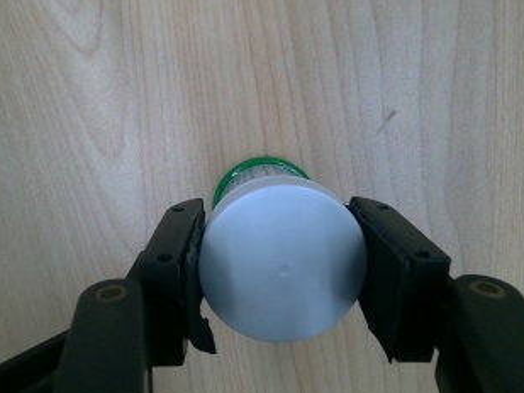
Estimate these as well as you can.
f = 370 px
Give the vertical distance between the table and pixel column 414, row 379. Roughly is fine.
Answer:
around 0 inches
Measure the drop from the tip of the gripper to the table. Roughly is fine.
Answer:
around 1 inch
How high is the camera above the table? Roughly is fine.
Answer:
around 5 inches
